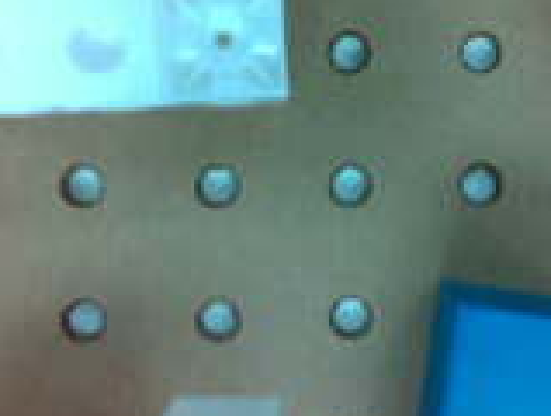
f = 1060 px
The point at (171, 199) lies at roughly 0.203 m from the camera.
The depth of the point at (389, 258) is 0.204 m.
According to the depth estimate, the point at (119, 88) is 0.164 m from the camera.
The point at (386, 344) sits 0.205 m from the camera.
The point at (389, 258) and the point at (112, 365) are 0.056 m apart.
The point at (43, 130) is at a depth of 0.202 m.
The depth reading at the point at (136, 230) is 0.203 m.
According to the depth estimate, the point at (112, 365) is 0.206 m from the camera.
